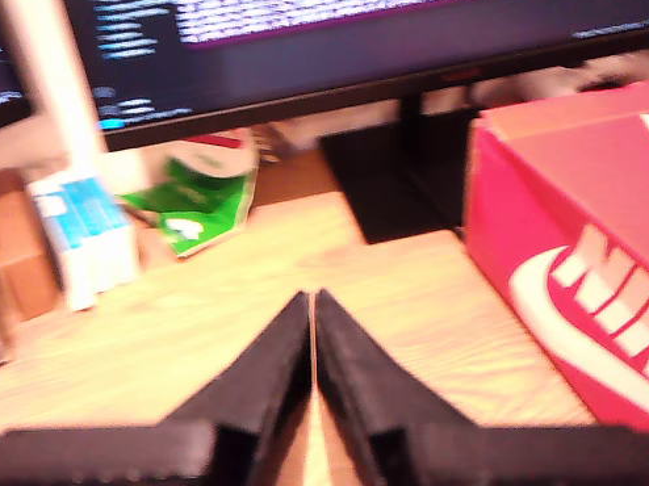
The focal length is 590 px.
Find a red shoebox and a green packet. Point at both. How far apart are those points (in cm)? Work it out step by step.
Red shoebox: at (585, 197), depth ≈ 32.2 cm
Green packet: at (196, 209), depth ≈ 54.4 cm
Offset across the image ≈ 24.8 cm
Depth offset = 54.4 - 32.2 = 22.2 cm
Straight-line distance = sqrt(offset across the image^2 + depth offset^2) = sqrt(24.8^2 + 22.2^2) = 33.3 cm
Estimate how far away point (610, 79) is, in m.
0.613
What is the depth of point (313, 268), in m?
0.477
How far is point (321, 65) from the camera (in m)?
0.433
